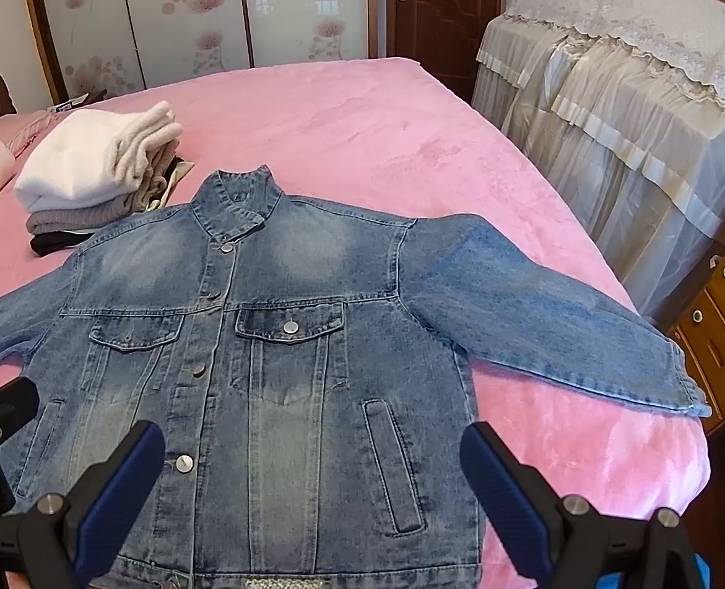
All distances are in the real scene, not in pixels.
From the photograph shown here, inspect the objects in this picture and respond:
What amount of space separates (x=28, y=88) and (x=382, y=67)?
6.983 ft

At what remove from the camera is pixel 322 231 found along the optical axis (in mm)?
535

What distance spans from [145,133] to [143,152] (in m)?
0.05

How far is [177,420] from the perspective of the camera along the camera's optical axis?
322 millimetres

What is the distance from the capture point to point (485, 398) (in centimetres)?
36.4

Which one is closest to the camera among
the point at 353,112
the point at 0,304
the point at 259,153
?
the point at 0,304

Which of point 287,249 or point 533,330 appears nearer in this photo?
point 533,330

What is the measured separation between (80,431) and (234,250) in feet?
1.04

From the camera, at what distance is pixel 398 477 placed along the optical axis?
30.2 cm

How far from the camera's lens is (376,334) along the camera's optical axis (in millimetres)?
411

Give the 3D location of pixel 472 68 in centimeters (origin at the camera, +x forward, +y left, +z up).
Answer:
(262.3, -95.0, 183.8)

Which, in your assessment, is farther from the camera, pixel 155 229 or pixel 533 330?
pixel 155 229

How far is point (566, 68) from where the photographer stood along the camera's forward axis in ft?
3.49

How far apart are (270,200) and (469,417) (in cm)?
43.0

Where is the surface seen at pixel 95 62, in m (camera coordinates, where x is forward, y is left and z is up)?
(1.629, 1.619, 1.537)

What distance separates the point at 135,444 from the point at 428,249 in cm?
43.8

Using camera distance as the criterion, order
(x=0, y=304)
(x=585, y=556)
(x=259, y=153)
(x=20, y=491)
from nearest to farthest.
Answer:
(x=585, y=556) < (x=20, y=491) < (x=0, y=304) < (x=259, y=153)

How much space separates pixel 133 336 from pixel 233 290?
13.9 cm

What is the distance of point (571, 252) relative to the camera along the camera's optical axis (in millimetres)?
533

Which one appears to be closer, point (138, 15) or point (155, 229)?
point (155, 229)

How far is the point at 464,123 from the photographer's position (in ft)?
2.81

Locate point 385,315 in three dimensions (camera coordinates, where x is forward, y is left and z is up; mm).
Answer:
(424, -26, -24)

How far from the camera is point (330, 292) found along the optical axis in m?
0.45
